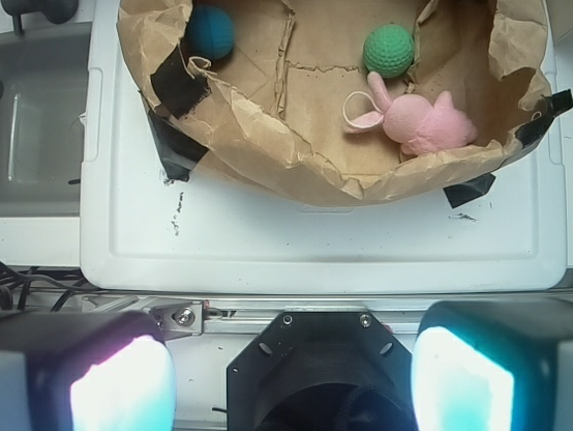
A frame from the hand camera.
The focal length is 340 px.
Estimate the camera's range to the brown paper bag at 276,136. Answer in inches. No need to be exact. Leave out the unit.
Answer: 7
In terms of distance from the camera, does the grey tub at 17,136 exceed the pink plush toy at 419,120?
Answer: yes
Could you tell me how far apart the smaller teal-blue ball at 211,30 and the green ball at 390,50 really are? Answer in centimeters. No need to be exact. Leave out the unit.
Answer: 14
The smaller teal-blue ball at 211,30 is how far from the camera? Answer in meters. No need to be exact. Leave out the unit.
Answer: 0.26
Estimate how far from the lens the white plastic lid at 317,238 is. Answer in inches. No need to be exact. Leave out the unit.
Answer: 11
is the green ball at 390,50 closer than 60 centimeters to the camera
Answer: yes
